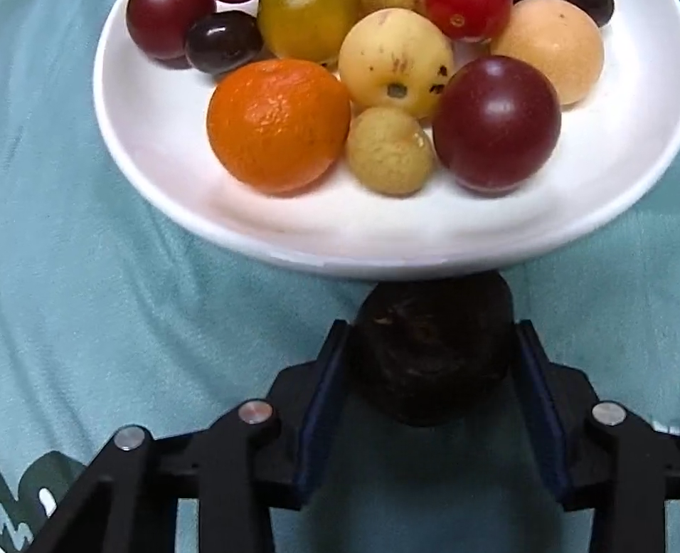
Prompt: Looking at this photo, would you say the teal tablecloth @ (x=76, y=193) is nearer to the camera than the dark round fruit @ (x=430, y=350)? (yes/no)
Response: no

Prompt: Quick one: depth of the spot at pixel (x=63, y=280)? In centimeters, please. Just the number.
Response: 15.0

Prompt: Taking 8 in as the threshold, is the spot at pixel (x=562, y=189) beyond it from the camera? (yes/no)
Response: no

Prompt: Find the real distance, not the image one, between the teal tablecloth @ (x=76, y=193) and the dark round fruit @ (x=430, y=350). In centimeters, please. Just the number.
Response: 15.5

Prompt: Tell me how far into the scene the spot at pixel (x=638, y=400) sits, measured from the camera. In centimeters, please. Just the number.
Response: 11.7

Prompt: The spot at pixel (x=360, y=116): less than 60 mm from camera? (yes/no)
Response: no

